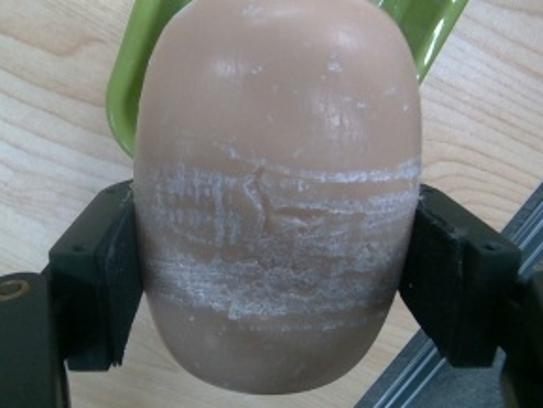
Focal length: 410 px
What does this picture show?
Two black gripper jaws are on either side of a rounded, peach-brown bar that looks like soap with whitish scuffs, with a green dish behind it on a light wood-grain surface.

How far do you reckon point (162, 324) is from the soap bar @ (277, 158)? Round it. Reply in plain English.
The 3D distance between point (162, 324) and the soap bar @ (277, 158) comes to 5 cm.

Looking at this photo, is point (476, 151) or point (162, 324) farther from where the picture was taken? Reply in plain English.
In terms of distance to the camera, between point (476, 151) and point (162, 324) the larger belongs to point (476, 151).

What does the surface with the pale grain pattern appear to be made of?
Wood or wood-effect laminate

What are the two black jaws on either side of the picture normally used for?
They are used for gripping and holding objects.

